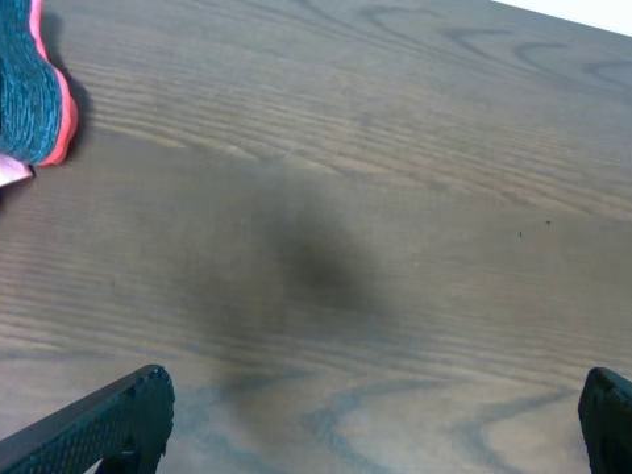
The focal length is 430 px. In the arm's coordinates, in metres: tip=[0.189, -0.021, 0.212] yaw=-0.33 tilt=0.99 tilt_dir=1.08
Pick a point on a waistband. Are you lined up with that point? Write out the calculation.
Waistband: at (19, 73)
Going straight down, the gripper lands at: (291, 448)
Offset right in the picture ≈ -0.220 m
Offset up in the picture ≈ 0.232 m
Picture right, in the arm's axes = (cos(yaw), sin(yaw)) = (cos(-0.33), sin(-0.33)) = (0.946, -0.324)
Picture up, in the arm's axes = (-sin(yaw), cos(yaw)) = (0.324, 0.946)
Move = offset right × picture right + offset up × picture up = -0.220 × (0.946, -0.324) + 0.232 × (0.324, 0.946) = (-0.133, 0.291) m
New position = tip + move = (0.189, -0.021) + (-0.133, 0.291) = (0.056, 0.270) m
Length of the move = √((-0.133)² + 0.291²) = 0.320 m
Lined up (within 0.02 m)? 0.320 ≥ 0.02, so no
